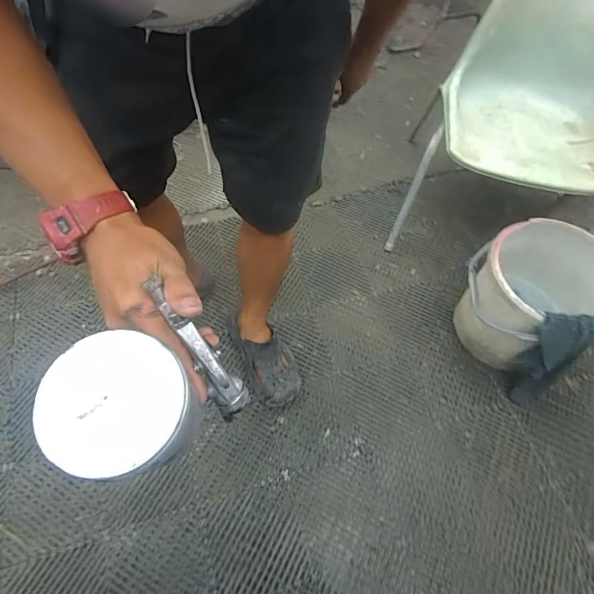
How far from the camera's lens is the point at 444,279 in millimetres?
1262

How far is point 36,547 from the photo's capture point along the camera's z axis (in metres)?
0.860

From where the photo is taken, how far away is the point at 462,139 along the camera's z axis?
3.436ft

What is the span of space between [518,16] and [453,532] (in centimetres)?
133.5

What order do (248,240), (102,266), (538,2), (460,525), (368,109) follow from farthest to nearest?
1. (368,109)
2. (538,2)
3. (460,525)
4. (248,240)
5. (102,266)

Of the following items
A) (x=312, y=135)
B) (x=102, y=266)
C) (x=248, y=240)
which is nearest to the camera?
(x=102, y=266)

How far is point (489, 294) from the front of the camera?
0.951 m

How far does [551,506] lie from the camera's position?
0.960 meters

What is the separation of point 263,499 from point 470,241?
995mm

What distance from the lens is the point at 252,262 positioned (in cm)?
85.6

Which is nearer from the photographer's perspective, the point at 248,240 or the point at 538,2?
the point at 248,240

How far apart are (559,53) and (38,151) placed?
1370 millimetres

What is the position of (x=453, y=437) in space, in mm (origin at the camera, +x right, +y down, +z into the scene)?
(384, 344, 1020)

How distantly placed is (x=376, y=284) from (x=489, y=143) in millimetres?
489

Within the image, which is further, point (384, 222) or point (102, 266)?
point (384, 222)

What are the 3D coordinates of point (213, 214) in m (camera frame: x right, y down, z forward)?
(-0.275, -0.275, 1.330)

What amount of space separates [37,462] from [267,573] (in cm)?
57.7

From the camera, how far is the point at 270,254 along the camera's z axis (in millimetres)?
836

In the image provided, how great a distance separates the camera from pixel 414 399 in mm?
1062

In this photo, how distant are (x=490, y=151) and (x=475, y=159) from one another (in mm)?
100

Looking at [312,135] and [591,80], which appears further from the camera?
[591,80]

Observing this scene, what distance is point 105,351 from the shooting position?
22.9 cm

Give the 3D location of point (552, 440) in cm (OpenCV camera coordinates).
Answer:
(63.3, 35.4, 103.1)
